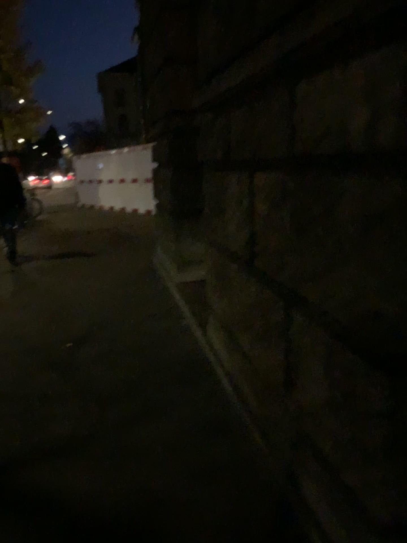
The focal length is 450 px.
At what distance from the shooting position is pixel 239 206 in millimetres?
2402

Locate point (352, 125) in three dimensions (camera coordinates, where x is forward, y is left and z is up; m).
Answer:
(1.27, -0.42, 0.39)

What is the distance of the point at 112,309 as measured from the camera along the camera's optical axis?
14.8 ft

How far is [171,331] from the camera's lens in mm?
3826

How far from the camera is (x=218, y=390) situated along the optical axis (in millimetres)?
2779

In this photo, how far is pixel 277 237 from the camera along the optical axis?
1.90m

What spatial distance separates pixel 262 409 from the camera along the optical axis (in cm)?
227

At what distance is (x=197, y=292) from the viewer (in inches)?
171

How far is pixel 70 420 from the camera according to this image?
8.32ft

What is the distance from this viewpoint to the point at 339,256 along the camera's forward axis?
139 cm

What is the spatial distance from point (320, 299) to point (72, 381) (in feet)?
6.65

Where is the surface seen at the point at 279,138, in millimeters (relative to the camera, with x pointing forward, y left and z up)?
(1816, -309, 510)

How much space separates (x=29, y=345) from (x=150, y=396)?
57.4 inches

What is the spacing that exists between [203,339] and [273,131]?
6.57ft

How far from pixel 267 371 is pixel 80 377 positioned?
1445 millimetres

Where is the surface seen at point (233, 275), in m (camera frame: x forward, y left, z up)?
(2.63, -0.18, -0.06)
